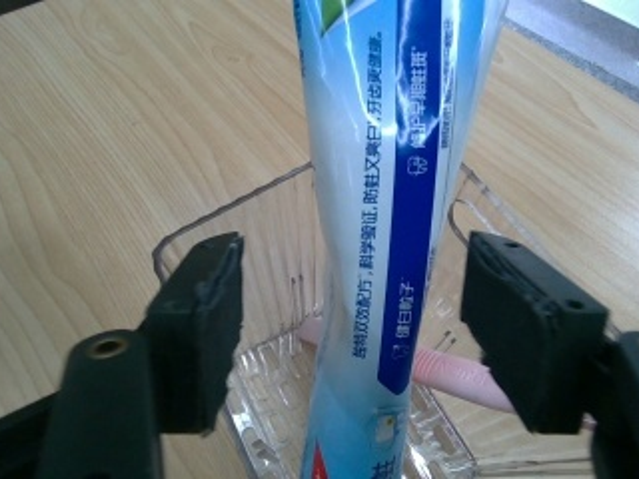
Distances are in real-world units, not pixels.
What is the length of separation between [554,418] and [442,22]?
0.073 meters

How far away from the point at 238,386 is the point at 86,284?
10.0 cm

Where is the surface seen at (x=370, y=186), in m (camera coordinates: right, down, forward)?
(0.012, -0.012, 0.100)

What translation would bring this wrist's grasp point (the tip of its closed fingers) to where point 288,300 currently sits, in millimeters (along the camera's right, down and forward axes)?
(-21, 20, 75)

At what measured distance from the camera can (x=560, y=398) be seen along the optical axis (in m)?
0.072

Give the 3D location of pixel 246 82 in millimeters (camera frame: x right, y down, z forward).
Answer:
(-53, -113, 313)

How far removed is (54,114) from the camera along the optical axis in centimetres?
29.5

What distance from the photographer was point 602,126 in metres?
0.299

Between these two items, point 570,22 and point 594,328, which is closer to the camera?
point 594,328

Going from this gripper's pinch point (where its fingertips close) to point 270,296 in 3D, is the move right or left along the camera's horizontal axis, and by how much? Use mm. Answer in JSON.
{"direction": "left", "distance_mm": 28}

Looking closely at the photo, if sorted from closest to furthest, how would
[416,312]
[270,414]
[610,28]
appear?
[416,312], [270,414], [610,28]

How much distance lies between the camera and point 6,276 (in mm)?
231

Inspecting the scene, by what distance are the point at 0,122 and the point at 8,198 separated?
0.230 feet

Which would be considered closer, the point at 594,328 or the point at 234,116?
the point at 594,328

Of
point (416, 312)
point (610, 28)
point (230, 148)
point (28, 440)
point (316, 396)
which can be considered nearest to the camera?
point (28, 440)

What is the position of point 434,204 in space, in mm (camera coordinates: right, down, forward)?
(27, -8, 101)

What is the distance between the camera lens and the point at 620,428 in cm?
6.3

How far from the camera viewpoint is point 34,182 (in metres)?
0.264

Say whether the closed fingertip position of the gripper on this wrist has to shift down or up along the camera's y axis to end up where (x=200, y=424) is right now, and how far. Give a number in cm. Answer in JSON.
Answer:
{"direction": "down", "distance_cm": 2.5}

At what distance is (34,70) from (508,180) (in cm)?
34.4

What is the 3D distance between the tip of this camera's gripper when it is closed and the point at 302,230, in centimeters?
4.3

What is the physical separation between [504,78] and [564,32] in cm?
132.2

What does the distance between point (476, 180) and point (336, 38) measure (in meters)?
0.051

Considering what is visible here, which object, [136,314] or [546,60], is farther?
[546,60]

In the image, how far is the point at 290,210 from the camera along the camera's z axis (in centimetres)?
14.1

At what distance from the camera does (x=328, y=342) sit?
0.123m

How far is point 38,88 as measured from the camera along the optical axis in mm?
308
